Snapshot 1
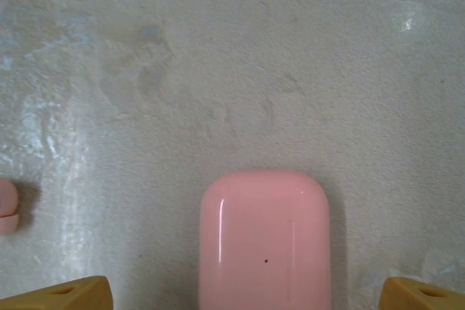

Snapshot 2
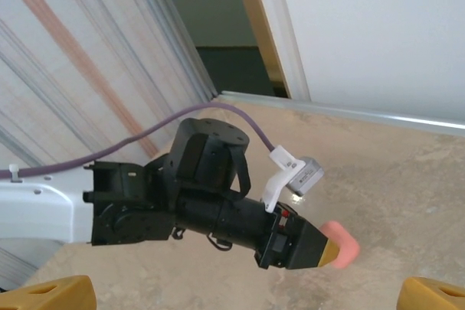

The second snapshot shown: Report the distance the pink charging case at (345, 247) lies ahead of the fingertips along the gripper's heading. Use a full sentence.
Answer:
Looking down the gripper's axis, the fingertips are behind the pink charging case at (345, 247) by 22.6 centimeters.
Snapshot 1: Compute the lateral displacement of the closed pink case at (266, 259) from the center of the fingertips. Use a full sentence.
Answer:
Measured sideways from the fingers, the position of the closed pink case at (266, 259) is 0.7 centimeters to the right.
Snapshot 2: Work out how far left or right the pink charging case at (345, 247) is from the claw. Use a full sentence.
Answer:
The off-center distance of the pink charging case at (345, 247) from the gripper centerline is 12.1 centimeters to the right.
